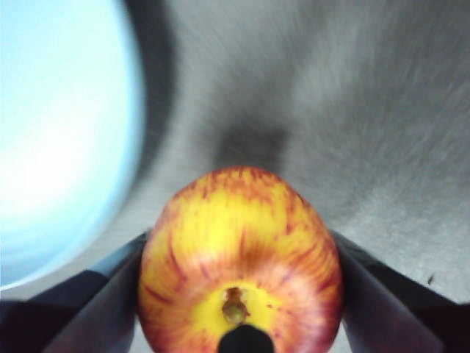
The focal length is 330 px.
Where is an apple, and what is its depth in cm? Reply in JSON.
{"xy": [240, 253], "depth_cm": 8.5}
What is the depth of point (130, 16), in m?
0.15
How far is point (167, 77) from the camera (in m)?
0.15
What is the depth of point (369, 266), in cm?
10.2
